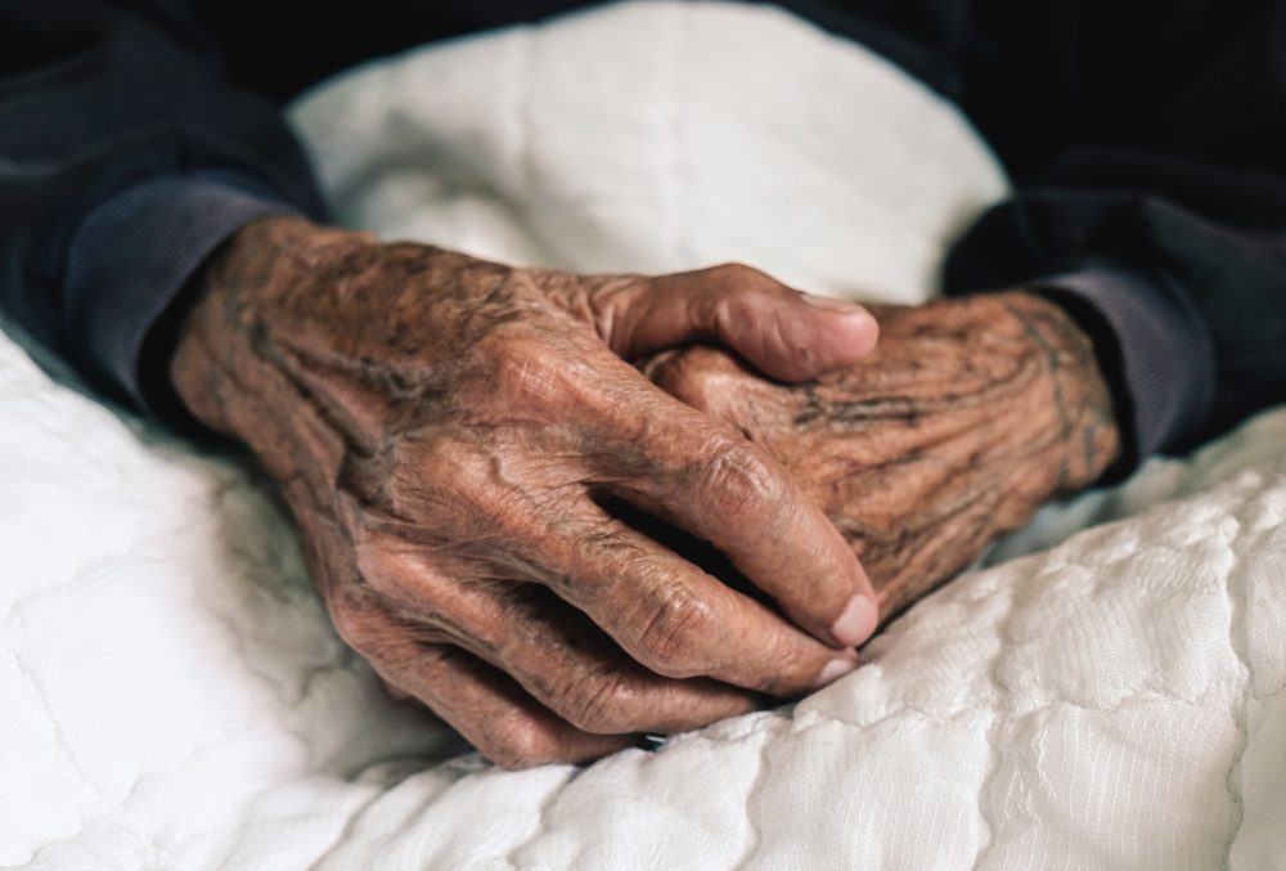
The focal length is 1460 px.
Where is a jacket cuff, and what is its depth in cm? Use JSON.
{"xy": [148, 269], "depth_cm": 36.4}
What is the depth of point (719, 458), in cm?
28.2
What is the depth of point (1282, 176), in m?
0.408
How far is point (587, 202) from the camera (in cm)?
37.9
